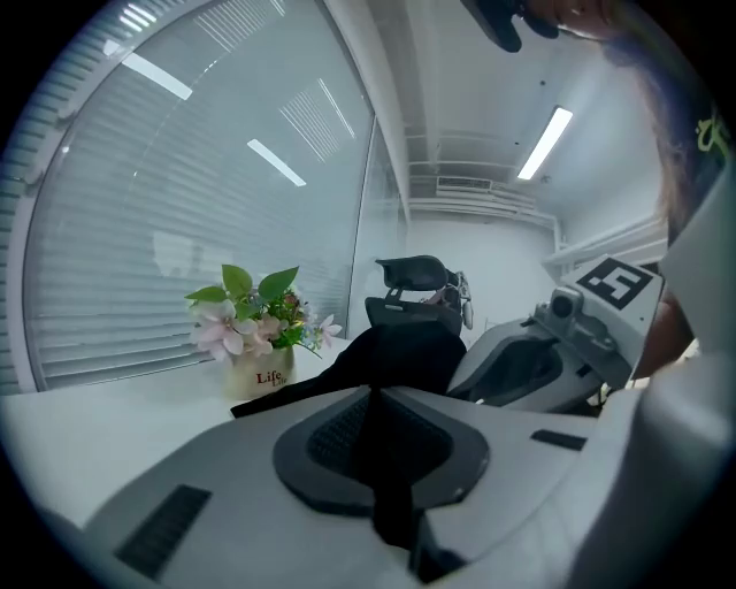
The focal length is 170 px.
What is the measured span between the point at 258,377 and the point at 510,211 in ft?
12.65

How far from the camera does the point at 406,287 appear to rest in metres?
0.80

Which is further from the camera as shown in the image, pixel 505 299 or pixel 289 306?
pixel 505 299

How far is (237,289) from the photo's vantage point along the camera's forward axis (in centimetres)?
20.0

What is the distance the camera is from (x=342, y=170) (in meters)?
0.75

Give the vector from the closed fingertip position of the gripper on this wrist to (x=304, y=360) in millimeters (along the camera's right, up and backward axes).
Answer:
(-172, -111, -294)

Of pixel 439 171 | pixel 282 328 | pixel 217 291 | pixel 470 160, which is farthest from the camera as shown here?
pixel 439 171

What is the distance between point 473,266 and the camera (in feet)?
9.52

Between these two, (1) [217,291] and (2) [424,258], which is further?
(2) [424,258]

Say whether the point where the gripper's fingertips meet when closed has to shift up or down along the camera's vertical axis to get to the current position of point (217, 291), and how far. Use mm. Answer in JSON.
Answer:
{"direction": "up", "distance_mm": 58}

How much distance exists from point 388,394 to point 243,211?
0.49m

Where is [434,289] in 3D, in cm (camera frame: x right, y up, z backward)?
(27.8, 2.6, -72.4)

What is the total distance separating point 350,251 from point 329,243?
0.682ft

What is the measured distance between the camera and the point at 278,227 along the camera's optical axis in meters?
0.47

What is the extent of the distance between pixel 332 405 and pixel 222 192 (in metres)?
0.47

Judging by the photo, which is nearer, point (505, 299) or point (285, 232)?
point (285, 232)

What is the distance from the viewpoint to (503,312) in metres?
2.69

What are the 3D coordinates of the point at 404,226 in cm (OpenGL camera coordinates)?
(59.0, 119.1, -282.3)

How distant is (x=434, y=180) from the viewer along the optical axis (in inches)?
108.91

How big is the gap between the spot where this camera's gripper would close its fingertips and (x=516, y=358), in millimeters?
114

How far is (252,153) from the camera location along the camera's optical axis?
1.063ft

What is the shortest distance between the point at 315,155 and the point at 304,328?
0.69 m

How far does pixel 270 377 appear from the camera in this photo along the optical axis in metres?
0.23

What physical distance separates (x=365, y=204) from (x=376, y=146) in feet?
2.08

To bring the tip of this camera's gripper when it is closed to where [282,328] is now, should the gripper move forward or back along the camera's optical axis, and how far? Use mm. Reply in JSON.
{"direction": "forward", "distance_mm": 140}

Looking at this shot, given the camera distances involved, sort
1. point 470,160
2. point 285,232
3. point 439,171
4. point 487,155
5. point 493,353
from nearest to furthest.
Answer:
point 493,353 < point 285,232 < point 487,155 < point 470,160 < point 439,171

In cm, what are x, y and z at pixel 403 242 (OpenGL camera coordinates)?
(56.2, 90.1, -282.8)
